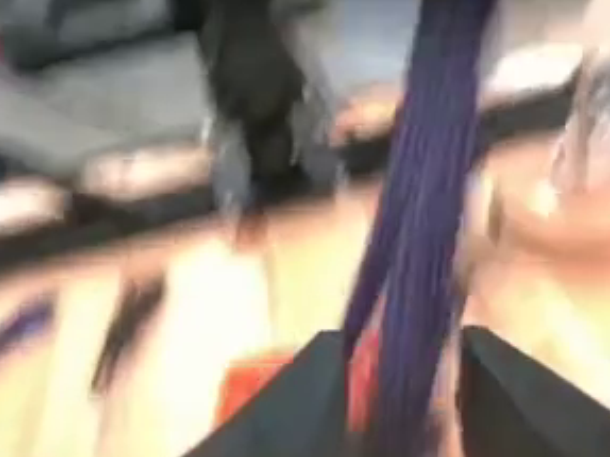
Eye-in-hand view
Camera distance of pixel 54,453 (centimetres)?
The depth is 47.6 cm.

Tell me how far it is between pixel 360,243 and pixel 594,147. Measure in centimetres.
Around 20.4 cm.

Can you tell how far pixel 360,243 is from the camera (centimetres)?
Estimated at 59.2 cm.

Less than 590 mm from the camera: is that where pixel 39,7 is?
No

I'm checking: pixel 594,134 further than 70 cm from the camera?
No

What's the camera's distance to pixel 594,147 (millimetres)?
I'd say 526 mm.

